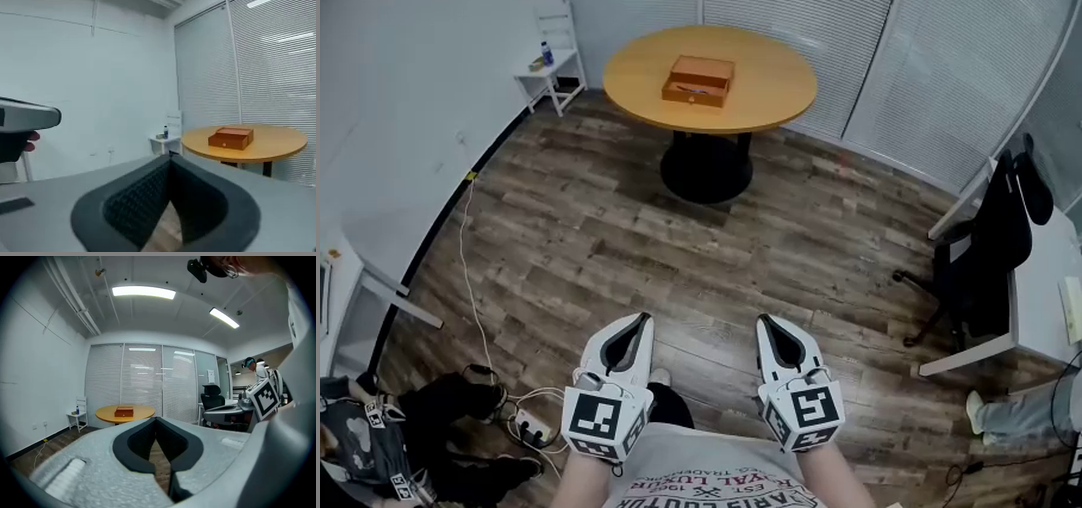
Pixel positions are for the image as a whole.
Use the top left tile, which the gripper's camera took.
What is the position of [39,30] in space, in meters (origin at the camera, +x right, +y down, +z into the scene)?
(-1.624, -1.131, 1.539)

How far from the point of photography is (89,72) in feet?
6.64

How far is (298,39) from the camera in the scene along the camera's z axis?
1.02m

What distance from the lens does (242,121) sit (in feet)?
5.81

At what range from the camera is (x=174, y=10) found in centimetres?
231.5

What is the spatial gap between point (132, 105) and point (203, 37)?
154.2cm

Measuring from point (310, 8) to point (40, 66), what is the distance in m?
3.21

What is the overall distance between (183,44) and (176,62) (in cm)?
33.1

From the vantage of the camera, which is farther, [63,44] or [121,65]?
[121,65]

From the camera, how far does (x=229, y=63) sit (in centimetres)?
175.3

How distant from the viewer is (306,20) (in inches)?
34.75

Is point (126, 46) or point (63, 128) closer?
point (63, 128)

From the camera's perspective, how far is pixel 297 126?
1.26m

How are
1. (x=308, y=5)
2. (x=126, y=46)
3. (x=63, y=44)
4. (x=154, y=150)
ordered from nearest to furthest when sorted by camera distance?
(x=308, y=5)
(x=63, y=44)
(x=126, y=46)
(x=154, y=150)

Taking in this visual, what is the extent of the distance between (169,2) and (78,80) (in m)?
2.04

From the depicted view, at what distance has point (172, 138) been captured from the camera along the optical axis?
8.449ft

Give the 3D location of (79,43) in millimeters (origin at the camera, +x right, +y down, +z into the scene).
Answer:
(-1143, -1087, 1865)

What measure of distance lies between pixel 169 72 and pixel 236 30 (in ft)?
4.56

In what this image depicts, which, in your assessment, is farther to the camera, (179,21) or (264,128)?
(179,21)

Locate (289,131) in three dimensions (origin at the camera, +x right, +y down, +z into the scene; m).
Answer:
(1.077, 0.113, 1.054)

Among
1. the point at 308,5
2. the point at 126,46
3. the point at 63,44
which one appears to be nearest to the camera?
the point at 308,5

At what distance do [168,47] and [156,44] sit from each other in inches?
9.55

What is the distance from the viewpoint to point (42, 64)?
1674 mm
